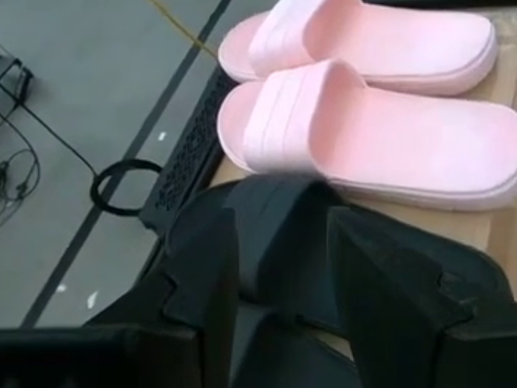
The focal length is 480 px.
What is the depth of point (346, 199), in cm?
35.8
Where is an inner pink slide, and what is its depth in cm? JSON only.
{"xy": [419, 53], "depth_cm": 38.2}
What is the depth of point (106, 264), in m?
1.747
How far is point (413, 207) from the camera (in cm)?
33.0
